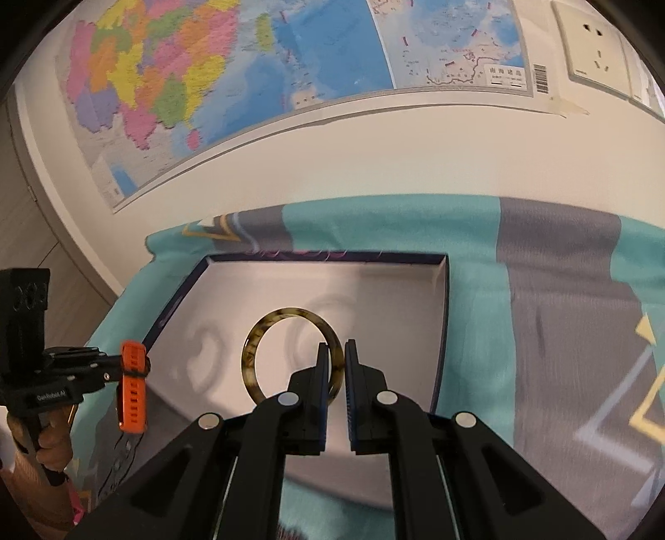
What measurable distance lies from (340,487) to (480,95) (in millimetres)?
323

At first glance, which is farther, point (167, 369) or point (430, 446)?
point (167, 369)

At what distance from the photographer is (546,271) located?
0.612 ft

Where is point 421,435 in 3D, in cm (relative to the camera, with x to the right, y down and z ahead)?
(2.5, 4.2, 6.1)

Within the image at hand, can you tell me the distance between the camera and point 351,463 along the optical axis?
13.4 cm

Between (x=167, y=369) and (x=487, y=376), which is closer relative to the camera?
(x=487, y=376)

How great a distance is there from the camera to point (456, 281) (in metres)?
0.207

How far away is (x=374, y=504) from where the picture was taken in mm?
111

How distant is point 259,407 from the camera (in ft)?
0.242

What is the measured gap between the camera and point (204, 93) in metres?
0.220

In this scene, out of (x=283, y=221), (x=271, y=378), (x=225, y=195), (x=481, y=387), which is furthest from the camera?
(x=225, y=195)

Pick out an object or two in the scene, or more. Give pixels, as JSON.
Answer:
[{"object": "mottled tortoiseshell bangle", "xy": [253, 347]}, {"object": "shallow open box", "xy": [441, 332]}, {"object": "coloured map", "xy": [166, 83]}, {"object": "wall socket", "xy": [594, 45]}]

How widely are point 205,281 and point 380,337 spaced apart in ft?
0.783

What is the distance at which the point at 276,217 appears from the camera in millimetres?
318

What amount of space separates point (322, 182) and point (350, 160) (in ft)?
0.152

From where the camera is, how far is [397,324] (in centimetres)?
19.8

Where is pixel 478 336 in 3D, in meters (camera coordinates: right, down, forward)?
(0.109, 0.037, 0.167)

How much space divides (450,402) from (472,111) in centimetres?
24.3
